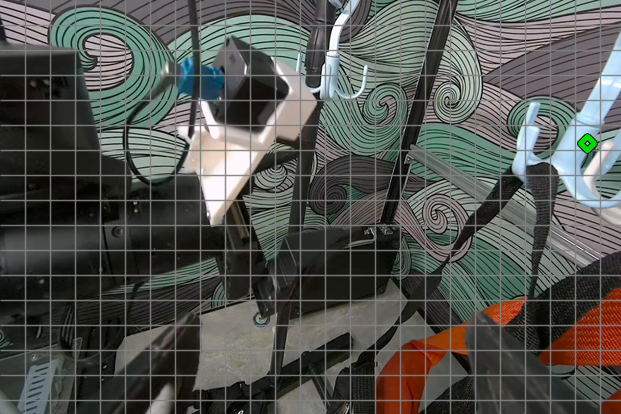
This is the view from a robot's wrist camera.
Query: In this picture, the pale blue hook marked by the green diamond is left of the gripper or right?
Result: right
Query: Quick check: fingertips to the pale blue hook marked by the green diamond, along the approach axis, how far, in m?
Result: 0.079 meters
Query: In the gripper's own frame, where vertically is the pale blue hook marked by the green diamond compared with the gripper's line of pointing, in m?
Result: up 0.030 meters
